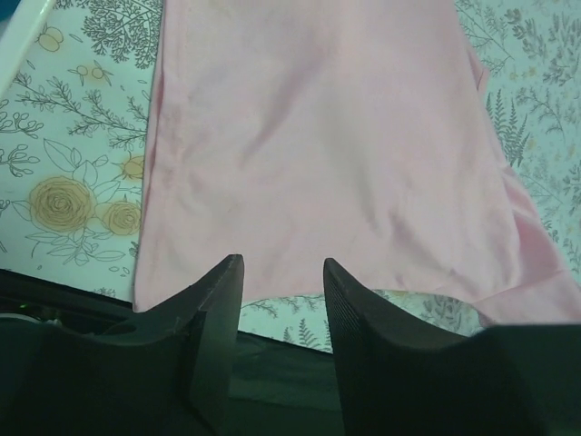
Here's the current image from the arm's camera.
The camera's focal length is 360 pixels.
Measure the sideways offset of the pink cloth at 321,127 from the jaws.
right by 3.5 cm
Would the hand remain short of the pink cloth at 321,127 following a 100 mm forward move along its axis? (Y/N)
Y
